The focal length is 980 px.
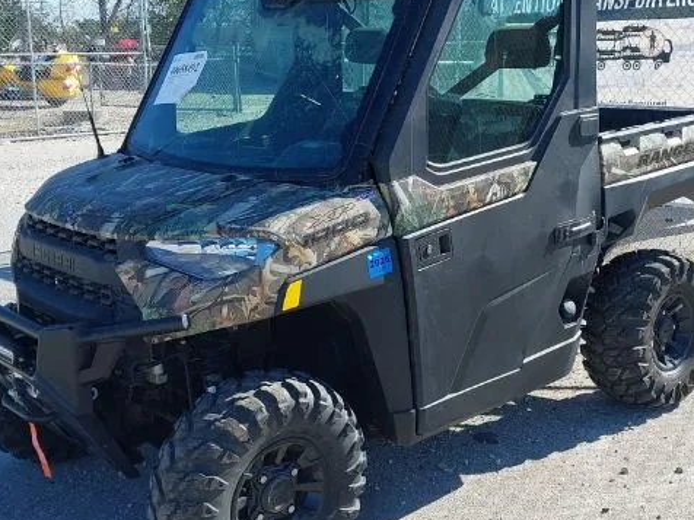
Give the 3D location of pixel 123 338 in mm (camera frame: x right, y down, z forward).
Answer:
(-696, 245, 3104)

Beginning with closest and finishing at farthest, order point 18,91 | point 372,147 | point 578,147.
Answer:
point 372,147, point 578,147, point 18,91

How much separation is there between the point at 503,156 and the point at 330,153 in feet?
2.29

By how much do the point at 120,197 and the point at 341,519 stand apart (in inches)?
53.8

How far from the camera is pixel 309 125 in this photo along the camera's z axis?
3584mm

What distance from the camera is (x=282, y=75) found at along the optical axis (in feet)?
12.4

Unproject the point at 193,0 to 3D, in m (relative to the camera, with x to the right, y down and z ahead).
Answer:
(-0.67, -1.13, 4.27)

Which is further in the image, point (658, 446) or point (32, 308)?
point (658, 446)

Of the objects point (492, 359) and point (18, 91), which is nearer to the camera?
point (492, 359)

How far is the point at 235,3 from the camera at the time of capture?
160 inches

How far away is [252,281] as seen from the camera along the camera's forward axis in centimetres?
304

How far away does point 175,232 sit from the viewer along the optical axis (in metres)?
3.17

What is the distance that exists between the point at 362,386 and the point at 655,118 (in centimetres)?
251

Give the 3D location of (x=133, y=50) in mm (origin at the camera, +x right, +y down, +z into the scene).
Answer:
(-3856, -3804, 17910)

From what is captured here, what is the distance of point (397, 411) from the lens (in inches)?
139

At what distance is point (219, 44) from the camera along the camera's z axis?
406cm

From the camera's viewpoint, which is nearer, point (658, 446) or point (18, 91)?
point (658, 446)

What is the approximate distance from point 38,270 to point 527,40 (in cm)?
206

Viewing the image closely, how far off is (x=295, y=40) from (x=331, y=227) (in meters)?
0.96

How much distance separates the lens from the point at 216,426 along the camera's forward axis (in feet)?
10.1

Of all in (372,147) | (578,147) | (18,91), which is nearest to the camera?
(372,147)

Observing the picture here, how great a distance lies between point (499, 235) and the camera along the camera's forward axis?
367 cm

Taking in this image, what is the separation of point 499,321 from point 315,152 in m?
0.98
